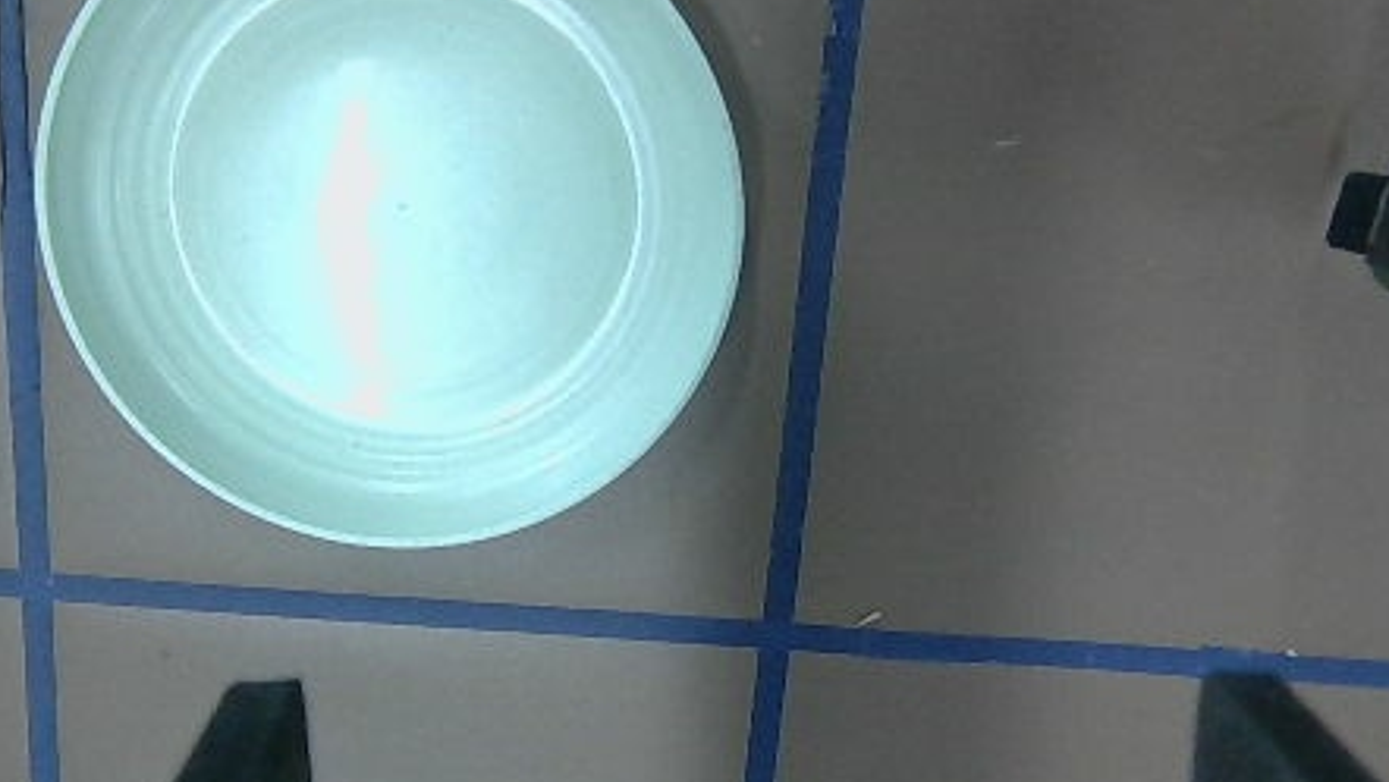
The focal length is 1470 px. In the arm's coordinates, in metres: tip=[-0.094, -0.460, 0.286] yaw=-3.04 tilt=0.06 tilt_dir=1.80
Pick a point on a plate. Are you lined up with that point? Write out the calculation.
Plate: at (391, 196)
Spot straight below the gripper: (697, 235)
Gap right in the image ≈ -0.089 m
Gap up in the image ≈ 0.011 m
Image right, in the arm's axes = (cos(yaw), sin(yaw)) = (cos(-3.04), sin(-3.04)) = (-0.995, -0.101)
Image up, in the arm's axes = (-sin(yaw), cos(yaw)) = (0.101, -0.995)
Move = gap right × image right + gap up × image up = -0.089 × (-0.995, -0.101) + 0.011 × (0.101, -0.995) = (0.090, -0.002) m
Target = tip + move = (-0.094, -0.460) + (0.090, -0.002) = (-0.004, -0.462) m
Distance to move = √(0.090² + (-0.002)²) = 0.090 m
Lined up (within 0.02 m)? 0.090 ≥ 0.02, so no
